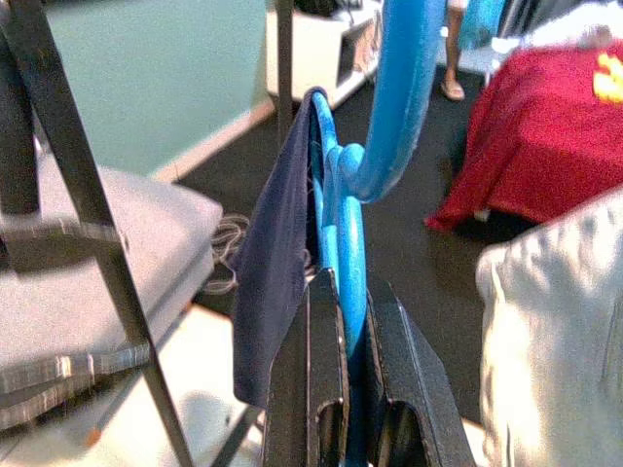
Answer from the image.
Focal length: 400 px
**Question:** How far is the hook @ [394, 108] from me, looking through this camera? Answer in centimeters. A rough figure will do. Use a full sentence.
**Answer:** From the viewpoint of this photo, the hook @ [394, 108] is 6 centimeters away.

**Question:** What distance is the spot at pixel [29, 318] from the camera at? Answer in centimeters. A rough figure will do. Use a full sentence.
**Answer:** Relative to the camera, the spot at pixel [29, 318] sits at a depth of 60 centimeters.

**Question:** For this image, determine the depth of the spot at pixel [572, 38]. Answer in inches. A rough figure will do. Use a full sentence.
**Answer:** Relative to the camera, the spot at pixel [572, 38] sits at a depth of 54 inches.

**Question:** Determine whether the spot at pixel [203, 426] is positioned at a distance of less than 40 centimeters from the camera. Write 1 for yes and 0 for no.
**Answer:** 0

